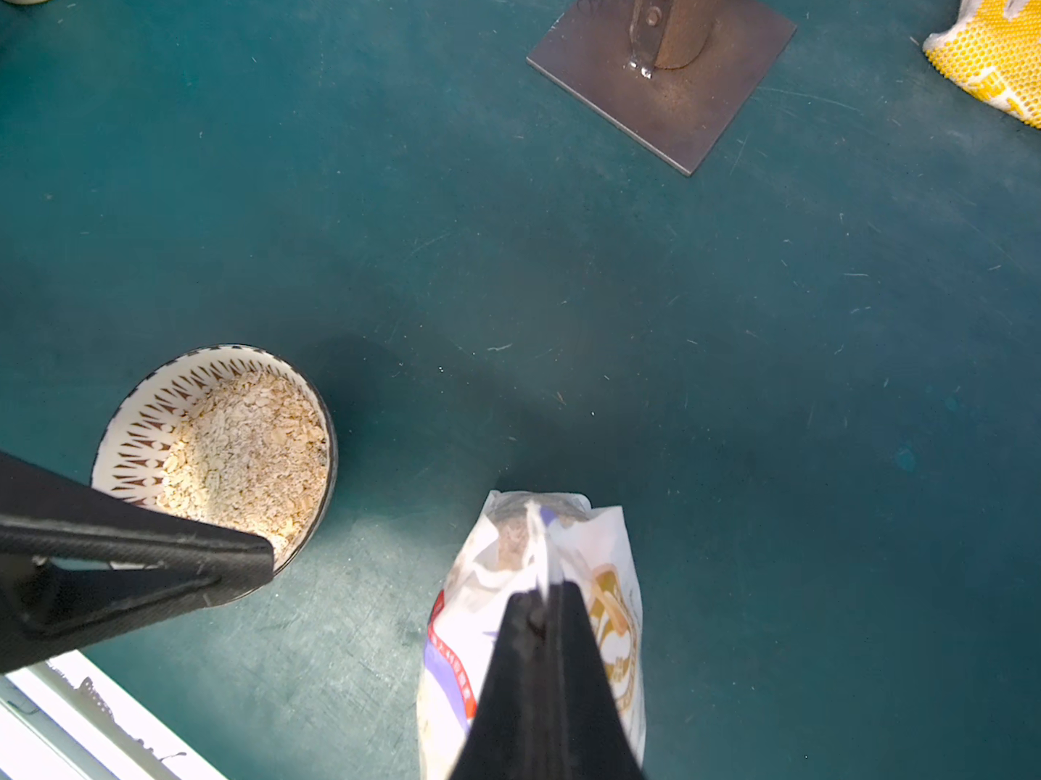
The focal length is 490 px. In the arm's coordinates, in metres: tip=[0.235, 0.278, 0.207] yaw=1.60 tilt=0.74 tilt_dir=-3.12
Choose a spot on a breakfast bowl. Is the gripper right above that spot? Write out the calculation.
Breakfast bowl: pixel (219, 456)
Where the gripper would land: (522, 546)
Gap right in the image ≈ -0.156 m
Gap up in the image ≈ 0.043 m
Image right, in the arm's axes = (cos(yaw), sin(yaw)) = (cos(1.60), sin(1.60)) = (-0.029, 1.000)
Image up, in the arm's axes = (-sin(yaw), cos(yaw)) = (-1.000, -0.029)
Move = gap right × image right + gap up × image up = -0.156 × (-0.029, 1.000) + 0.043 × (-1.000, -0.029) = (-0.038, -0.157) m
Goal = tip + move = (0.235, 0.278) + (-0.038, -0.157) = (0.197, 0.121) m
Length of the move = √((-0.038)² + (-0.157)²) = 0.162 m
Lined up (within 0.02 m)? 0.162 ≥ 0.02, so no
